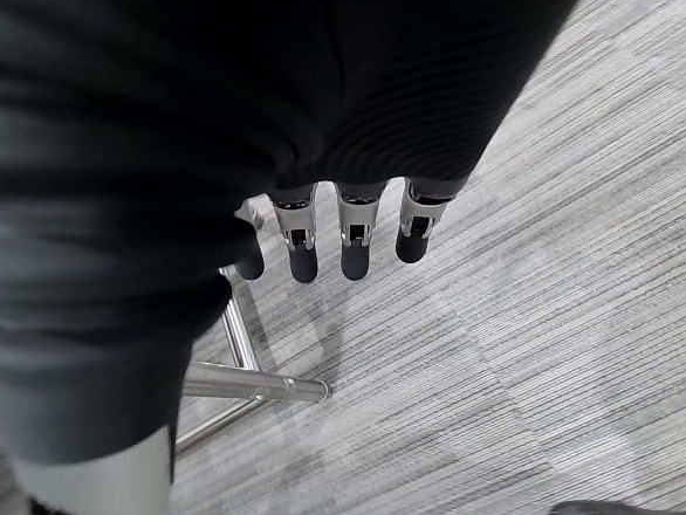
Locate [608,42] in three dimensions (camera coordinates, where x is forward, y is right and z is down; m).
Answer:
(0.650, 0.436, -0.352)

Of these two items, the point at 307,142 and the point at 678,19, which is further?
the point at 678,19

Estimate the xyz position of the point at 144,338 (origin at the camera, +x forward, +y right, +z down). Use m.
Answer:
(0.059, -0.033, 0.013)

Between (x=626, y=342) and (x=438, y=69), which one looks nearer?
(x=438, y=69)

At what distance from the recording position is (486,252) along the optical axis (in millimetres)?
641

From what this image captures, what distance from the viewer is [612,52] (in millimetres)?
644

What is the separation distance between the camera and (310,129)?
0.226ft

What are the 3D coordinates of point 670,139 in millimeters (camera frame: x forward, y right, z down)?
(580, 486, -174)

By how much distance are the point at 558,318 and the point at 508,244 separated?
0.140 metres

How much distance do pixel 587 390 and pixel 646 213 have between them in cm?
27.4

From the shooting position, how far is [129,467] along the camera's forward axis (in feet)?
0.211

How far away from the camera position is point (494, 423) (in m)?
0.574

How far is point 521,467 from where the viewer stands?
0.546 metres

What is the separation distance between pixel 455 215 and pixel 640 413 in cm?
39.3

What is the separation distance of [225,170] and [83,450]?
0.053m

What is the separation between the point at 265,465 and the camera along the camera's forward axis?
0.719 meters

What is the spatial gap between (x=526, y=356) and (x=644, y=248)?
22.6 centimetres

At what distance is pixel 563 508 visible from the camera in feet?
1.677

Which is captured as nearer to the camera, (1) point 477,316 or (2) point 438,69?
(2) point 438,69

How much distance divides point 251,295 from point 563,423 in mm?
631

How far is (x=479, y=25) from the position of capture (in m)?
0.060
